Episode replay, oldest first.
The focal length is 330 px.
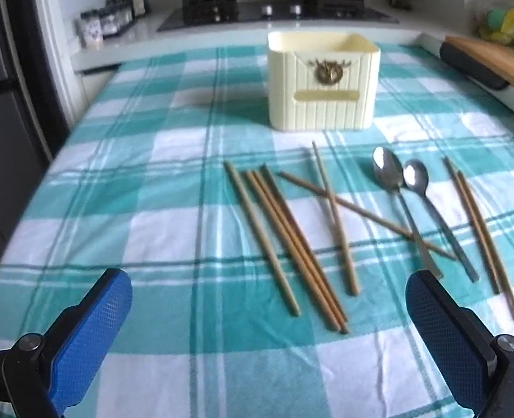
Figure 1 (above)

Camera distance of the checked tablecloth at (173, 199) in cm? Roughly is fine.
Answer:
Around 38 centimeters.
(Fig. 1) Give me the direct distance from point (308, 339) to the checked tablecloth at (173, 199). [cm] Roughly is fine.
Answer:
Around 23 centimeters.
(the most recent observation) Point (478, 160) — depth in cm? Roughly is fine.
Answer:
Around 41 centimeters.
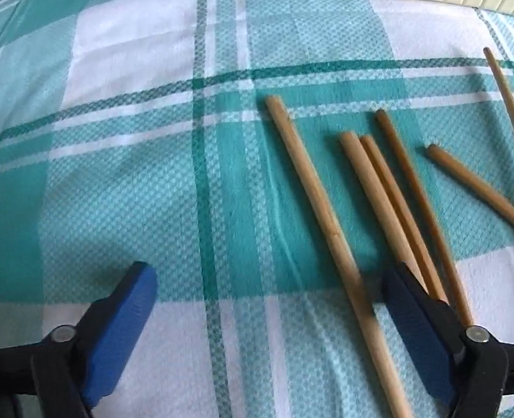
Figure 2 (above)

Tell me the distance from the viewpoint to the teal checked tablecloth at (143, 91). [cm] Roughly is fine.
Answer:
Around 15 centimeters.
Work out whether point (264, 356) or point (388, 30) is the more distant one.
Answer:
Point (388, 30).
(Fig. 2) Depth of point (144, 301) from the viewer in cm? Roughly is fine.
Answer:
Around 11 centimeters.
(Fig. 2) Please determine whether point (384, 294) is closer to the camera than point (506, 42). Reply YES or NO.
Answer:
YES.
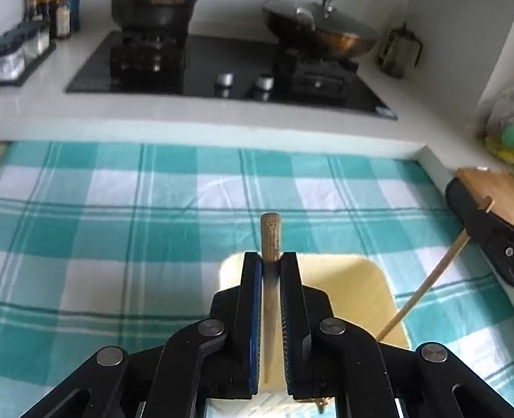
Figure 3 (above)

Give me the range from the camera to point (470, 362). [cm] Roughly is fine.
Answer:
Around 37 centimeters.
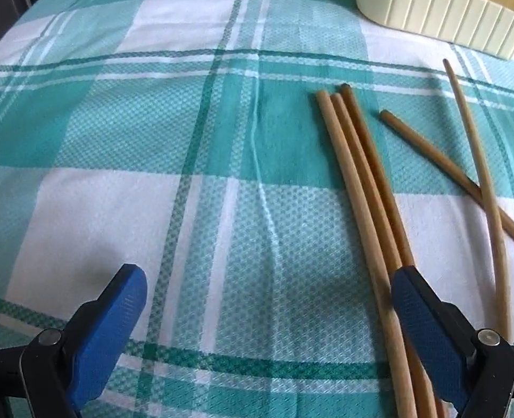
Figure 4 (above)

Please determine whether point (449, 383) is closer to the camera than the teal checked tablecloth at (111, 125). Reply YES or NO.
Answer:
YES.
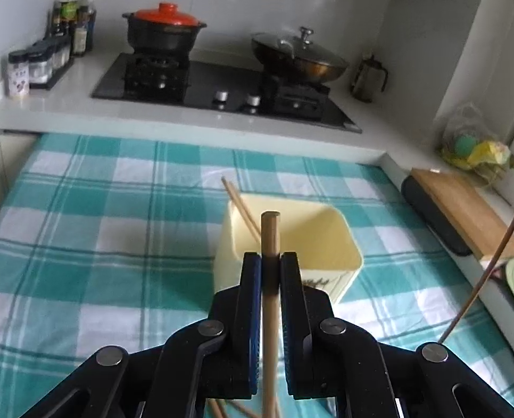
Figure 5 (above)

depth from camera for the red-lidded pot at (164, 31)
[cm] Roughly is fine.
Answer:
Around 75 centimeters.
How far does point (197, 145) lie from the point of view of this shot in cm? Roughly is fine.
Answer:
Around 73 centimeters.
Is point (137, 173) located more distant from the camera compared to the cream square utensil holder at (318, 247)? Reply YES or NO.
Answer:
YES.
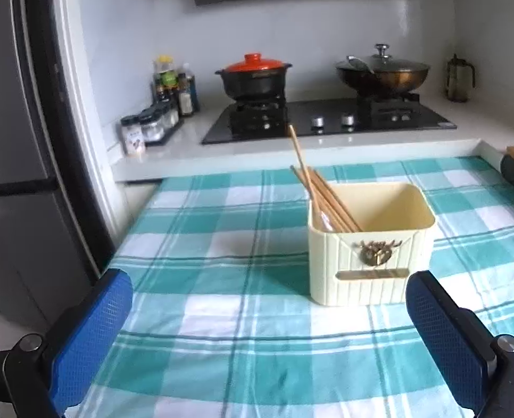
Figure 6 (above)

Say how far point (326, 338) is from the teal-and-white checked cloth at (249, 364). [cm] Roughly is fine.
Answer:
Around 10 centimeters.
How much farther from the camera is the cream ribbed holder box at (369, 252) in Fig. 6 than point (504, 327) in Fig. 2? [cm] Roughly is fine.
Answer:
27 centimeters.
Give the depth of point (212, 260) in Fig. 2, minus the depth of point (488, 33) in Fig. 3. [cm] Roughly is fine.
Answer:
-52 centimeters.
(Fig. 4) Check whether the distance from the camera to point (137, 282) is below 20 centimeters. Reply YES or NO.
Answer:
YES.
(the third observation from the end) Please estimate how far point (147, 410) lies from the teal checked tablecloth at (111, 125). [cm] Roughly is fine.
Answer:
Around 14 centimeters.
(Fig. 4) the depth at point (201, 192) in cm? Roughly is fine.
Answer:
Around 14 centimeters.
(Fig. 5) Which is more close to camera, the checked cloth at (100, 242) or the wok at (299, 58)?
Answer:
The checked cloth.
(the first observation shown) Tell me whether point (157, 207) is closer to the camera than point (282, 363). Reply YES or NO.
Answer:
NO.
